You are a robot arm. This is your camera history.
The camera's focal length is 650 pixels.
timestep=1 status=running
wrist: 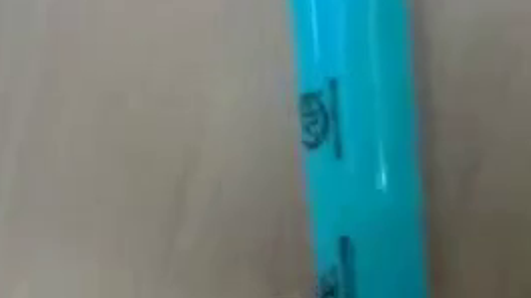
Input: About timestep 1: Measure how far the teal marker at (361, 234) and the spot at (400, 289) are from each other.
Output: 0.011m
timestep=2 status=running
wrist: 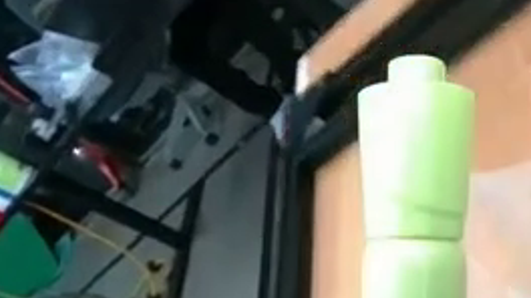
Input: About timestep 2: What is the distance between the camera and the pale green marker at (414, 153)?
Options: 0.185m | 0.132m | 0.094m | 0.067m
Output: 0.094m
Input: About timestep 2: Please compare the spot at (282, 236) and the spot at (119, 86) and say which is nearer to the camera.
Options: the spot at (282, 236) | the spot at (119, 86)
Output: the spot at (282, 236)
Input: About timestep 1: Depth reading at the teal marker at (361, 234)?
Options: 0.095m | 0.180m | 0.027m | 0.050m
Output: 0.095m
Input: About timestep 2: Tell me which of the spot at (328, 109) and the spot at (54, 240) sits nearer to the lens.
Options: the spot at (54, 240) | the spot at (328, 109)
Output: the spot at (328, 109)
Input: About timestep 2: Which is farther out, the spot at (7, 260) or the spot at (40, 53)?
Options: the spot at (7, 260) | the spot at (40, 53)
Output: the spot at (7, 260)
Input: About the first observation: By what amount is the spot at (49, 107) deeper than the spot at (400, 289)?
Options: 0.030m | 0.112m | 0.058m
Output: 0.030m
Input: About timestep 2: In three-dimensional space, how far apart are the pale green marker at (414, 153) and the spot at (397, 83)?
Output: 0.011m
